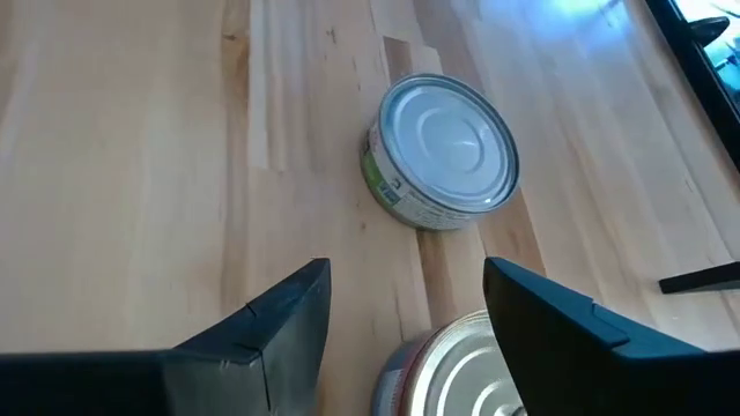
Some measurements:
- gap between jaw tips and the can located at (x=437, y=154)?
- About 9.7 centimeters.
